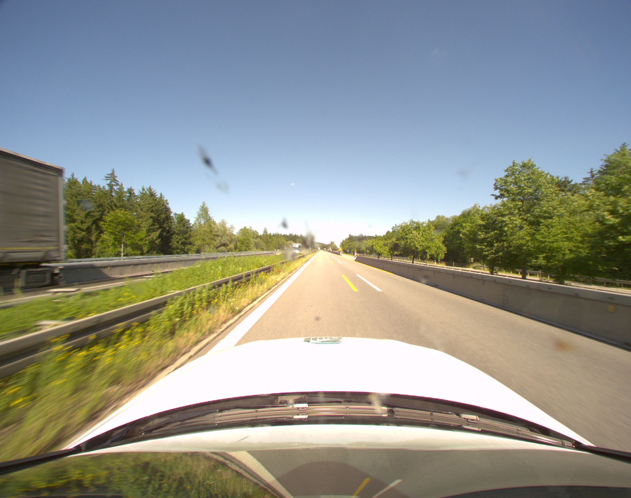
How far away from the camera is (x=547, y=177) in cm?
1486

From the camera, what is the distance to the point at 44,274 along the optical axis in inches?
283

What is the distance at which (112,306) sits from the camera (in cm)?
325

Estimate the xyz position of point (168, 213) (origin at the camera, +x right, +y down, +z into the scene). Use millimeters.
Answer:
(-43869, -9782, 68549)

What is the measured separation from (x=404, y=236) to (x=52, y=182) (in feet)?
98.5

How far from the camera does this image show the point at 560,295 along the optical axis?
456cm

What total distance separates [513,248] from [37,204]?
20.6 m

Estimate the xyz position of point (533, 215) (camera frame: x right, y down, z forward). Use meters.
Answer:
(12.91, -1.93, 14.26)

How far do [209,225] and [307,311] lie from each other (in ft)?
132

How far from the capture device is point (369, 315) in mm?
5499

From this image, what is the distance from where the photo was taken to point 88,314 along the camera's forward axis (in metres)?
3.08

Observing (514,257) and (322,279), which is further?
(514,257)

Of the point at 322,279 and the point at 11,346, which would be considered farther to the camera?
the point at 322,279

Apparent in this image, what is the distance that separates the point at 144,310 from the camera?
348 cm

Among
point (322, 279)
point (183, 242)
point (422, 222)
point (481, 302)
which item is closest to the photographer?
point (481, 302)

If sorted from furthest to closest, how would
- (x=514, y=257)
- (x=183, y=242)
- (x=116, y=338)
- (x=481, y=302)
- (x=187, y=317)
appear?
(x=183, y=242)
(x=514, y=257)
(x=481, y=302)
(x=187, y=317)
(x=116, y=338)

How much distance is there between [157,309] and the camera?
12.4ft

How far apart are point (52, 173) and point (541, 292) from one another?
43.9 feet

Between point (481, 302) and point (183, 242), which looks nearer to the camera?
point (481, 302)

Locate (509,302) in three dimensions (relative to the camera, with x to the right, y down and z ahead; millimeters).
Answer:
(4644, 1328, 5791)

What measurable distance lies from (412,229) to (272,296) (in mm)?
25581

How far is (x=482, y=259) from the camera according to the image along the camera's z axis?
18246 mm

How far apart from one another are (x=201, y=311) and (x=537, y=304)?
6.99m
